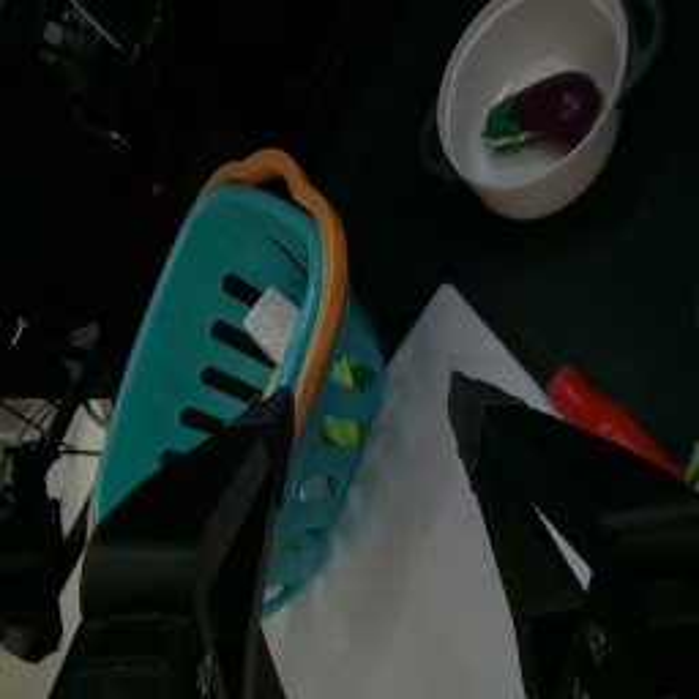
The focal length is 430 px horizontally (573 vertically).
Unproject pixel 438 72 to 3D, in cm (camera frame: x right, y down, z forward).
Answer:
(8.1, -18.8, 38.3)

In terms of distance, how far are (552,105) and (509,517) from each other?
0.241 metres

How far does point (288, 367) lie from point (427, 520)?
0.467 feet

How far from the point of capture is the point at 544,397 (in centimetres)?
27.3

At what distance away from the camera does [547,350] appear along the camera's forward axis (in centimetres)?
27.9

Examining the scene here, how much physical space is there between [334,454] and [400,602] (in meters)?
0.092

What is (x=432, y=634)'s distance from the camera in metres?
0.283

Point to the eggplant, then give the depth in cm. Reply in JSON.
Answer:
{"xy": [555, 107], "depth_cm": 27.5}

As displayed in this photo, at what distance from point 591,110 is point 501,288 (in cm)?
9.8

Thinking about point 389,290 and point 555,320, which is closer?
point 555,320

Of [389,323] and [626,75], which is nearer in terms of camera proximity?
[626,75]

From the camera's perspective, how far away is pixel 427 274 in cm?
34.3

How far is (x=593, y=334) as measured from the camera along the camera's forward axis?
0.264 m

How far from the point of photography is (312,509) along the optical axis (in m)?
0.296

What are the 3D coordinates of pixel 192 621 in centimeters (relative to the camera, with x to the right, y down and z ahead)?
(-2.6, 3.3, 7.0)

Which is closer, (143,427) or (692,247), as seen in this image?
(692,247)

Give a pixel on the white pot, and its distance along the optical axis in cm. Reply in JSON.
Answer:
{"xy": [465, 165], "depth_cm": 30.5}

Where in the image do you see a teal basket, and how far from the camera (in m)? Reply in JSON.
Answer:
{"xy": [192, 329], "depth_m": 0.345}

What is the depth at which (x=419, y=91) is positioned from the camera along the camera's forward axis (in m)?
0.392

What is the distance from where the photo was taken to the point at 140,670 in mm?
65
